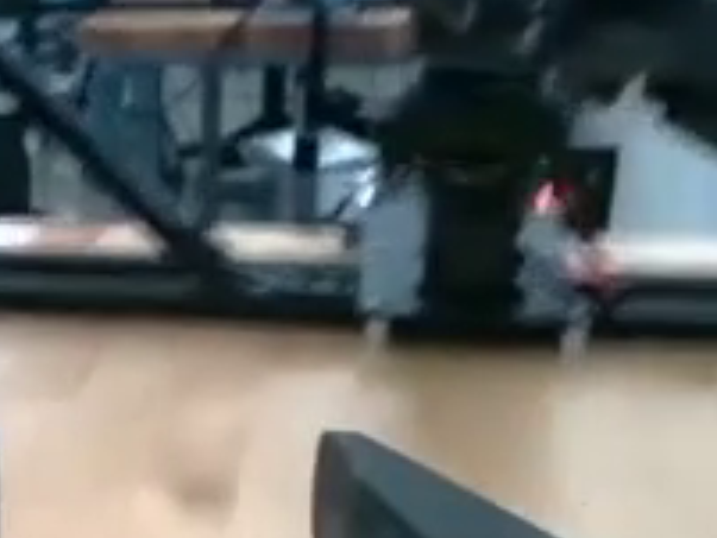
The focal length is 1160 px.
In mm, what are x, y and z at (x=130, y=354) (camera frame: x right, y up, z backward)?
(-130, -49, -657)

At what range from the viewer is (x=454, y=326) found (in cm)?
68.9

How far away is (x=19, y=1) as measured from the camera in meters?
2.00

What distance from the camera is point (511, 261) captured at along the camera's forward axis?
27.55 inches

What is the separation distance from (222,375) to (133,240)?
17.4 cm

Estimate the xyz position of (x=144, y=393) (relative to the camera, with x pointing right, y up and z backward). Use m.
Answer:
(-0.114, -0.067, -0.614)

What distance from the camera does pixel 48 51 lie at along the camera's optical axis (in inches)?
79.15

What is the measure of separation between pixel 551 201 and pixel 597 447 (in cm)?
21.0

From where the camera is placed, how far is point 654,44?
1.452ft

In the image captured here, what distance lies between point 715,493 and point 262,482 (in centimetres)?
19.4

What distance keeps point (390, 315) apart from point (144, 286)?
0.488ft

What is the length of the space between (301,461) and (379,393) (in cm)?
8.4

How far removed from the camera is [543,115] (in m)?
0.66

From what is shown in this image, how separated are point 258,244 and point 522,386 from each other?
23.8cm

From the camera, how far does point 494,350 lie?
686 mm

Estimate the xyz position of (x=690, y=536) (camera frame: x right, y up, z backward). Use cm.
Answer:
(13.0, -11.0, -52.0)

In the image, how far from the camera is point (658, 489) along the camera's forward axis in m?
0.55

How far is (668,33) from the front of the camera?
0.44 meters
